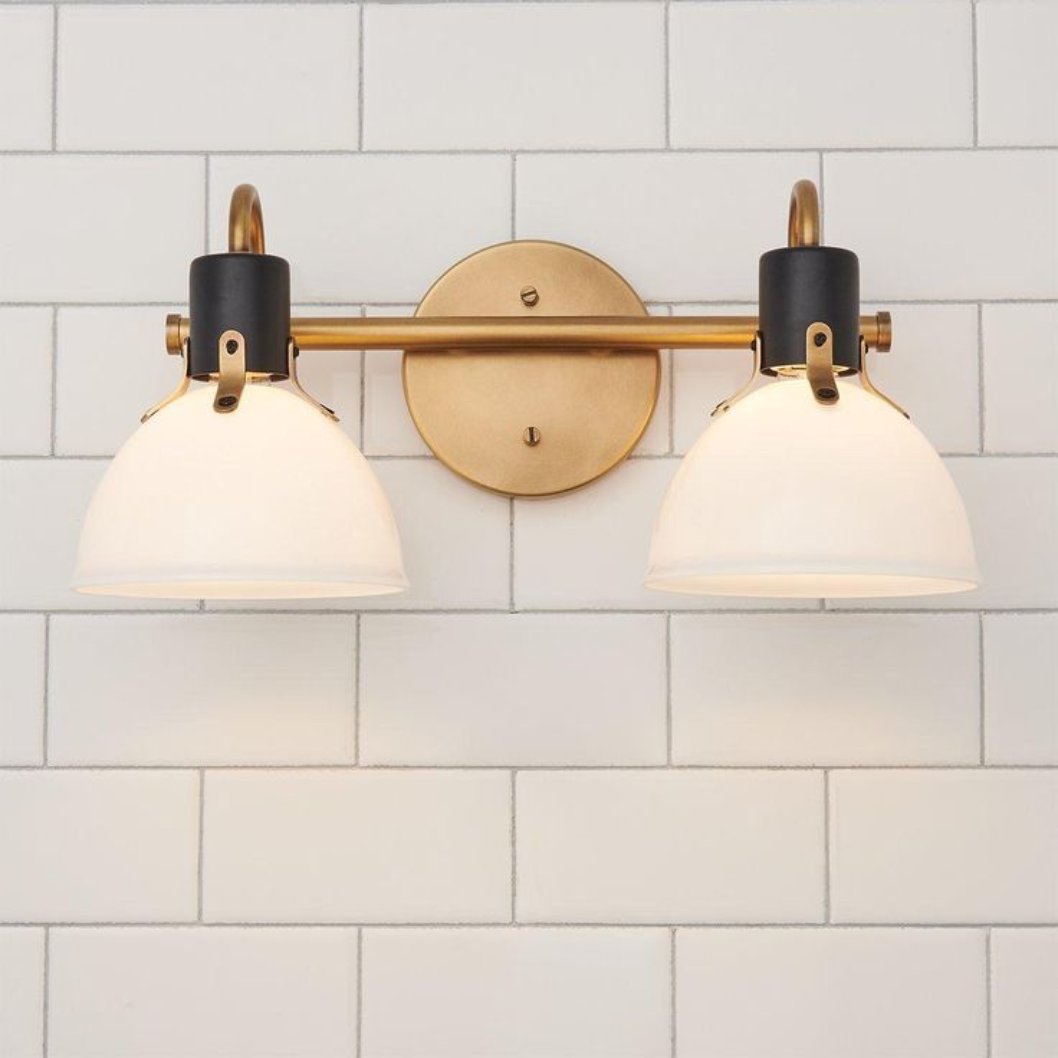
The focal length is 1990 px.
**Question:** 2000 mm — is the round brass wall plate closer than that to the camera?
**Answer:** yes

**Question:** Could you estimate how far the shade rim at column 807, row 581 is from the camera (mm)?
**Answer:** about 987 mm

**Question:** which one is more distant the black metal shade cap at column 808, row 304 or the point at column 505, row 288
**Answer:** the point at column 505, row 288

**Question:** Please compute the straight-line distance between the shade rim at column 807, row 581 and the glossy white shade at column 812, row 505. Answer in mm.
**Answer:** about 163 mm

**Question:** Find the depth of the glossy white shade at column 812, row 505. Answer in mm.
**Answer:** about 830 mm

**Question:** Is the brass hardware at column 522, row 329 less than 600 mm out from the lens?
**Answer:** no

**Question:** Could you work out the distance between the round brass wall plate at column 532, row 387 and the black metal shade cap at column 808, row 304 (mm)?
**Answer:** about 189 mm

